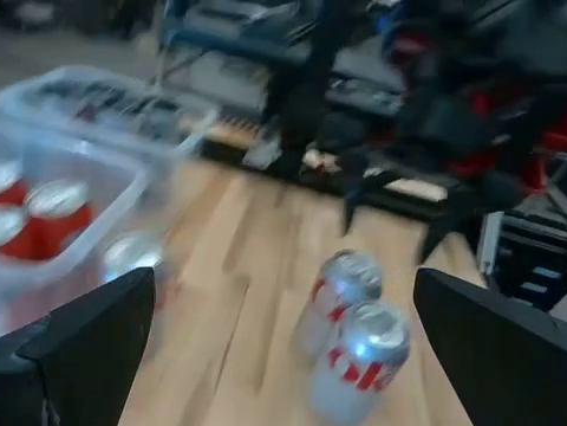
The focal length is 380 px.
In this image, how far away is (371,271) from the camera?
0.388 meters

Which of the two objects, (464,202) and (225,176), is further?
(225,176)

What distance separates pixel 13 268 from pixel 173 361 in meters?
0.190

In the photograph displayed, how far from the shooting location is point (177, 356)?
385mm

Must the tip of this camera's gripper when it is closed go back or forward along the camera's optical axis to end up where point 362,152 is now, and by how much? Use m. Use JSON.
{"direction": "forward", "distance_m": 0.245}

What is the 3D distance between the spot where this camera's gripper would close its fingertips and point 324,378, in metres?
0.272

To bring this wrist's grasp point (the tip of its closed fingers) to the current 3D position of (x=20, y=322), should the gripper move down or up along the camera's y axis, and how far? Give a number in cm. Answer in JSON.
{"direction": "down", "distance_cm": 7.0}

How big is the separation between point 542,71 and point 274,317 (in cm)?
35.0

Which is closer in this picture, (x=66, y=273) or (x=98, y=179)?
(x=66, y=273)

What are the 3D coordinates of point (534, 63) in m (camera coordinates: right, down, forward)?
(0.190, -0.114, 0.306)

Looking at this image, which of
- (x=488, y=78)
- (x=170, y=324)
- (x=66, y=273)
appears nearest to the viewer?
(x=66, y=273)

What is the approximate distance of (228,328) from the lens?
0.431 meters

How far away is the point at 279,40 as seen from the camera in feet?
3.583

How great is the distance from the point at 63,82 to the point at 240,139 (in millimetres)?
389

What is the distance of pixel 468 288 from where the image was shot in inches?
3.70

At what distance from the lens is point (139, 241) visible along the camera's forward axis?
33.4 cm

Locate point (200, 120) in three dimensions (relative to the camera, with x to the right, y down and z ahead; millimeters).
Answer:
(-118, -131, 534)

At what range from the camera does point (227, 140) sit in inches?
31.78

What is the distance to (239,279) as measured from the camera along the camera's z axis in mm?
501

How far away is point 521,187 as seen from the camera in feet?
1.157

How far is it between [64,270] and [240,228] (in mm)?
341

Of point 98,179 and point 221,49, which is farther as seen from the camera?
point 221,49

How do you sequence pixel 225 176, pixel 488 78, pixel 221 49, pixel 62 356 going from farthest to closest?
pixel 221 49 > pixel 225 176 > pixel 488 78 > pixel 62 356

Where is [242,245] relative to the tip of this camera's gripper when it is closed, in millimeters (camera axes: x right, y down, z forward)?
(-62, 28, 451)

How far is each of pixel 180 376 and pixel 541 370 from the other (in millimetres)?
358

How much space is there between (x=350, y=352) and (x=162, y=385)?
18.3cm

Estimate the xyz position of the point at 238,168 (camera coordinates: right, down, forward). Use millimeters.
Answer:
(-90, -86, 745)
